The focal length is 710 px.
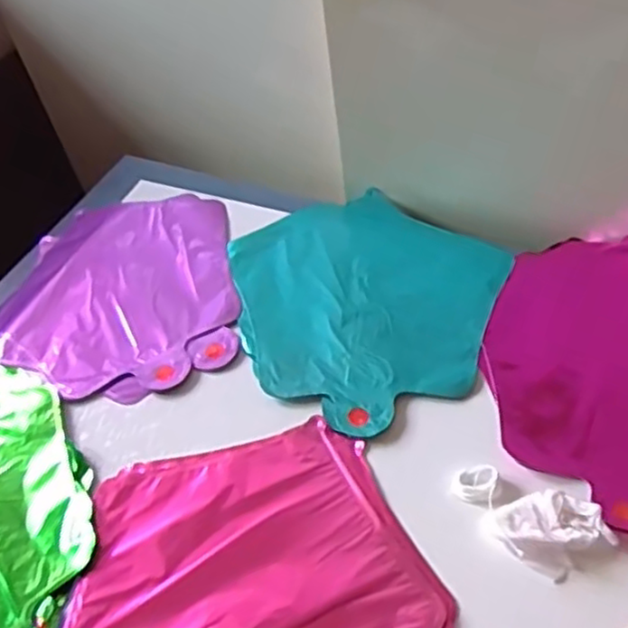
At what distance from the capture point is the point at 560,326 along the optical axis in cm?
56.2

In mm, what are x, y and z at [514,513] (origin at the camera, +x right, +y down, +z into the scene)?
(130, 129, 460)

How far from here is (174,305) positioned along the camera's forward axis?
624mm

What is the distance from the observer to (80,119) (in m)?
1.08

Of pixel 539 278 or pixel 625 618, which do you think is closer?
pixel 625 618

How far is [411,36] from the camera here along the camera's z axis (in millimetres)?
626

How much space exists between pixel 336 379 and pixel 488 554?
0.556ft

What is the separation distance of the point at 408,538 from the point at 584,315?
235 millimetres

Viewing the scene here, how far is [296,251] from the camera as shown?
0.66 m

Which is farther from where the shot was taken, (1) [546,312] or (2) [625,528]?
(1) [546,312]

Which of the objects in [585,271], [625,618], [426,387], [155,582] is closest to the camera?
[625,618]

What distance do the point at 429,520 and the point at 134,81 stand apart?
0.95m

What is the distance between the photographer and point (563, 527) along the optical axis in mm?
452

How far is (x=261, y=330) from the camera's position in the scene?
0.59 meters

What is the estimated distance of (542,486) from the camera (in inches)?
18.73

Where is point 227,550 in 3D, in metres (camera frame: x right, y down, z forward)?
(-0.058, 0.157, 0.476)

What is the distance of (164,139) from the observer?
1.21 m

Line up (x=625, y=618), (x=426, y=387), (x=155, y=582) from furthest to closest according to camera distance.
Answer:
(x=426, y=387)
(x=155, y=582)
(x=625, y=618)

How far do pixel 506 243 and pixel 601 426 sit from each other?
0.23 metres

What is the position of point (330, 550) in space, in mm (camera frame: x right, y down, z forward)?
(11, 154, 465)

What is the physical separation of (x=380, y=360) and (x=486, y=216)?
20.5cm

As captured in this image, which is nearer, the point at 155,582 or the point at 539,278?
the point at 155,582

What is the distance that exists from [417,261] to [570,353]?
6.31 inches
